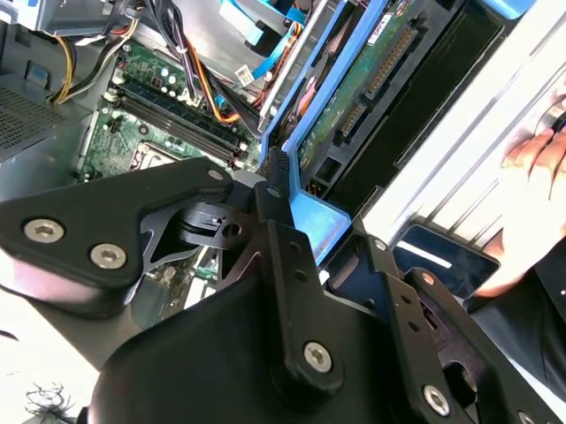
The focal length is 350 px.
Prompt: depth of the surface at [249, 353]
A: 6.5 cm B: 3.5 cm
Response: A

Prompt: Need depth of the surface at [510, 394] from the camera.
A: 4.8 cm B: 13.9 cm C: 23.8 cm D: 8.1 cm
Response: D

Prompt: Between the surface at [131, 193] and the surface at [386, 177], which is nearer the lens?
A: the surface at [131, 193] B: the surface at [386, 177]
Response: A

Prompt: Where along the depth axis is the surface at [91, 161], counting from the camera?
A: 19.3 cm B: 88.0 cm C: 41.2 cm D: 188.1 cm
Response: C

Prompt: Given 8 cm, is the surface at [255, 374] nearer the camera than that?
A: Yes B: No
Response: A

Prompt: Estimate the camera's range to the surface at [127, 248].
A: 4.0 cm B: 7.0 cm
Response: B

